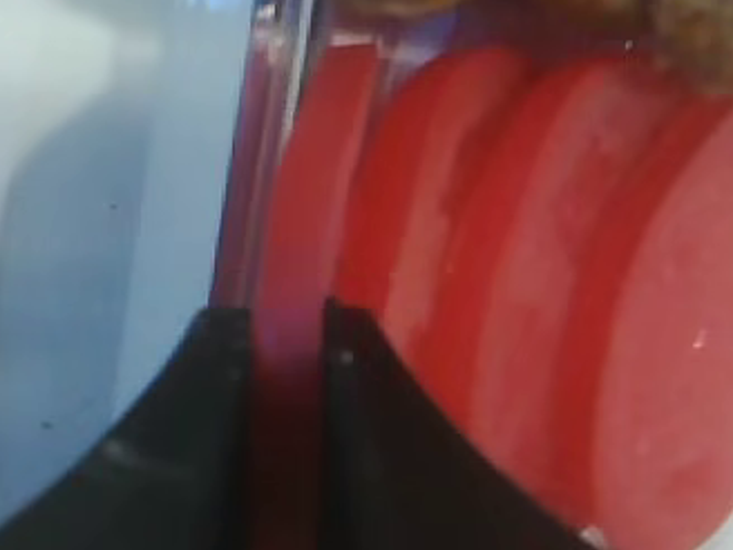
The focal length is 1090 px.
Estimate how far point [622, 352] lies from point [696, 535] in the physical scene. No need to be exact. 5cm.
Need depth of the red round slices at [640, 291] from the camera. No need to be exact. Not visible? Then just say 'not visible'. 16cm.
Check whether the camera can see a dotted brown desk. No.
